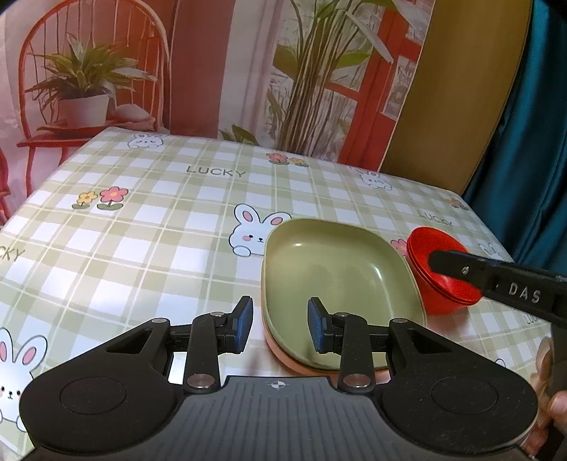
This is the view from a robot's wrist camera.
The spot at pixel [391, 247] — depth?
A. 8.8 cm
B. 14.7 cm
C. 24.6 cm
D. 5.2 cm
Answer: C
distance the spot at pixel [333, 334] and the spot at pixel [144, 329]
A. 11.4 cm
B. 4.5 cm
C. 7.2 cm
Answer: C
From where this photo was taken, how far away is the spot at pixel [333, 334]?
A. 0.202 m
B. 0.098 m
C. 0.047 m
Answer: B
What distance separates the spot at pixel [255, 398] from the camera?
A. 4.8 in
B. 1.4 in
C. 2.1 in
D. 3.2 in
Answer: C
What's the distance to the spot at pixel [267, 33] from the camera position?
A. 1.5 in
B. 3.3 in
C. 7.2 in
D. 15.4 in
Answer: D
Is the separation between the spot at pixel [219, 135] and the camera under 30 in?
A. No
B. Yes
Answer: B
